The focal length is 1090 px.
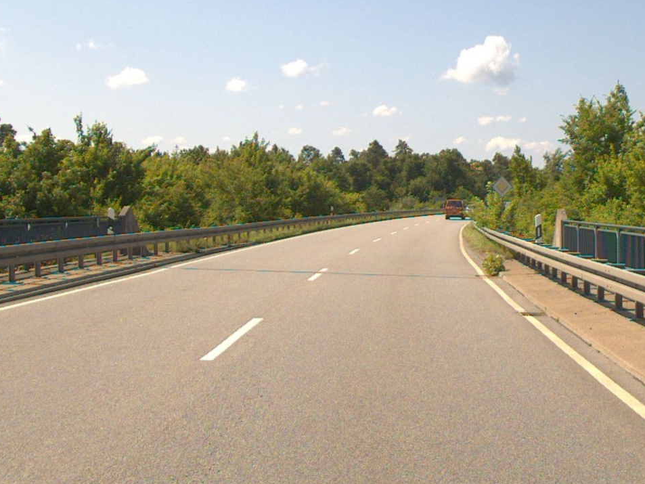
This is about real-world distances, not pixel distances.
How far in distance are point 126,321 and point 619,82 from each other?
35927 millimetres

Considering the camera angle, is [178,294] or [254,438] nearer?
[254,438]

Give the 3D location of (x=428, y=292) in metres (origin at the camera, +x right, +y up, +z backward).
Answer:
(1.95, -0.87, -19.94)

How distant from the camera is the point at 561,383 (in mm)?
9506

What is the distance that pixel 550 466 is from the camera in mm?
6528

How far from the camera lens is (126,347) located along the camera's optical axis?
11851 millimetres

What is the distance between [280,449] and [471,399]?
233 cm

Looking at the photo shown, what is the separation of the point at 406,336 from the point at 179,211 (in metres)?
39.0

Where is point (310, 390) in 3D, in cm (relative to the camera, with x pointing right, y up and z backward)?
(-10, -118, -925)

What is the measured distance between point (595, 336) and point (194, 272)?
14192mm

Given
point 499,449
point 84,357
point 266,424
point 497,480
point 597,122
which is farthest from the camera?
point 597,122

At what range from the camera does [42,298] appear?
17.8 metres

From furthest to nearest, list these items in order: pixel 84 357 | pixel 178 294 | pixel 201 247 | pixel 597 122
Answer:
pixel 597 122 → pixel 201 247 → pixel 178 294 → pixel 84 357

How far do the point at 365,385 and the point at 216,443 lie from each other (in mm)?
2443

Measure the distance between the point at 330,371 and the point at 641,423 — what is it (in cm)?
335

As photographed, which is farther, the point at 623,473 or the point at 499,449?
the point at 499,449

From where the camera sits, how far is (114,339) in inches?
492

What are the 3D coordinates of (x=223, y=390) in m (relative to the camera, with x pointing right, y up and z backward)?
(-0.81, -1.17, -9.15)

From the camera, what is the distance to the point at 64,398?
896cm

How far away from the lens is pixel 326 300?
17884mm

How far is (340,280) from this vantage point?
2317 cm

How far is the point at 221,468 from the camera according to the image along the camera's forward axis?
6495 mm

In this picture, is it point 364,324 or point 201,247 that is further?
point 201,247
